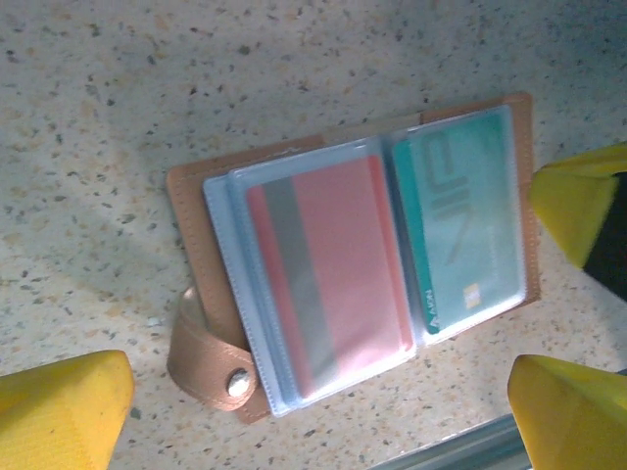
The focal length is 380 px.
**Question:** Cutting the print down the middle and keeping only the left piece, would you still have most of the strap located at (196, 357)?
**Answer:** Yes.

**Question:** Is it accurate to tell a viewer of this photo that the teal card located at (460, 230) sits on the left side of the red card located at (333, 269)?
**Answer:** No.

**Question:** In the camera image, which one lacks the other on its left side: the teal card located at (460, 230) or the strap located at (196, 357)?
**Answer:** The strap.

